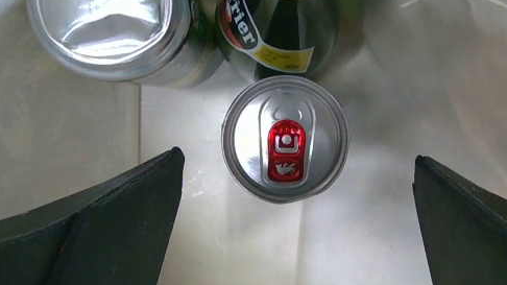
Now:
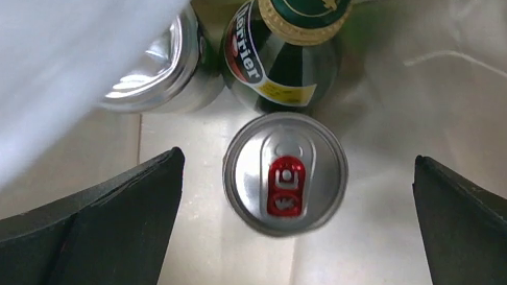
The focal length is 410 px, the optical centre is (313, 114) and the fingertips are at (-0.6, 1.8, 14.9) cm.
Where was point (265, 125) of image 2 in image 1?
[263, 89]
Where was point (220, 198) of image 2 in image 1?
[223, 174]
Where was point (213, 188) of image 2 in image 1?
[215, 164]
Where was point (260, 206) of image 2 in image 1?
[261, 171]
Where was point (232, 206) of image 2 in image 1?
[233, 174]
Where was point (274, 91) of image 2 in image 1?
[271, 56]
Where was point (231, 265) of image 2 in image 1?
[236, 240]
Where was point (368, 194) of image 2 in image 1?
[373, 166]
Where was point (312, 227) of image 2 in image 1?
[314, 191]
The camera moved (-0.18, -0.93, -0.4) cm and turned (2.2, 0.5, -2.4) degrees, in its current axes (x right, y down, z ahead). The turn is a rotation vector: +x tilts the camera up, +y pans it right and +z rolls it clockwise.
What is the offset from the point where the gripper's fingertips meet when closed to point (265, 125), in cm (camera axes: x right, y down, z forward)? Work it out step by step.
Same point in image 1: (263, 89)
Lens distortion: small
Without the rotation = (263, 89) rotated by (-2.2, -0.5, 2.4) degrees = (260, 103)
Parallax in y = 103 - 125 = -22 px
Pixels from centre = 103 - 114 = -11 px
Depth = (focal length × move down - pixels from centre × move ahead) / parallax = (410 × (-0.93) - (-11) × (-0.4)) / (-22) = (-381.3 - 4.4) / (-22) = -385.7 / (-22) = 17.5 cm
Right of the camera = (x - centre x) × depth / focal length = (265 - 313) × 17.5 / 410 = -2.0 cm
Down from the camera = (y - centre y) × depth / focal length = (125 - 114) × 17.5 / 410 = 0.5 cm
From the fingertips = (right, down, depth) - fingertips = (-2.0, 0.5, 17.5) - (-0.6, 1.8, 14.9) = (-1.4, -1.3, 2.6) cm
Between the fingers? no
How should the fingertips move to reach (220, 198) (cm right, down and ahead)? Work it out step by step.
Same point in image 1: (223, 174)
Lens distortion: small
Without the rotation = (223, 174) rotated by (-2.2, -0.5, 2.4) degrees = (216, 186)
Parallax in y = 186 - 198 = -12 px
Pixels from centre = 186 - 114 = 72 px
Depth = (focal length × move down - pixels from centre × move ahead) / parallax = (410 × (-0.93) - 72 × (-0.4)) / (-12) = (-381.3 - (-28.8)) / (-12) = -352.5 / (-12) = 29.4 cm
Right of the camera = (x - centre x) × depth / focal length = (220 - 313) × 29.4 / 410 = -6.7 cm
Down from the camera = (y - centre y) × depth / focal length = (198 - 114) × 29.4 / 410 = 6.0 cm
From the fingertips = (right, down, depth) - fingertips = (-6.7, 6.0, 29.4) - (-0.6, 1.8, 14.9) = (-6.1, 4.2, 14.5) cm
Between the fingers? no
